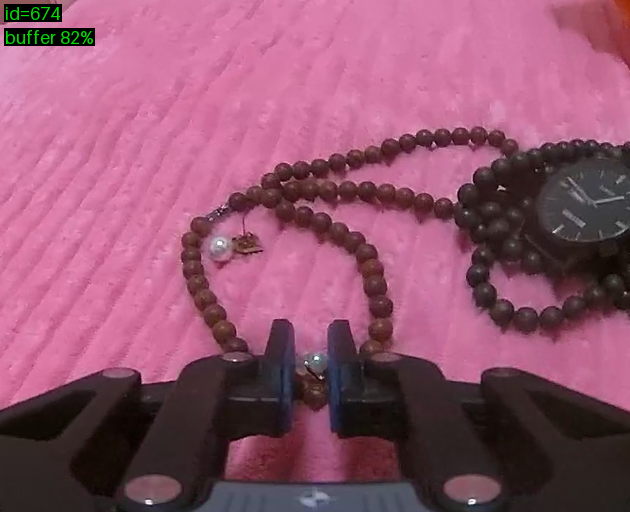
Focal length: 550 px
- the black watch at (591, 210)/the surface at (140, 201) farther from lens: the surface at (140, 201)
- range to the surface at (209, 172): 23.5 cm
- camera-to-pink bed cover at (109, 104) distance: 29.4 cm
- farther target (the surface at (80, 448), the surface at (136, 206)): the surface at (136, 206)
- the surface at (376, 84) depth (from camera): 26.1 cm
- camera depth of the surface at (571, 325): 15.9 cm
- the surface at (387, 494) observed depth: 6.3 cm
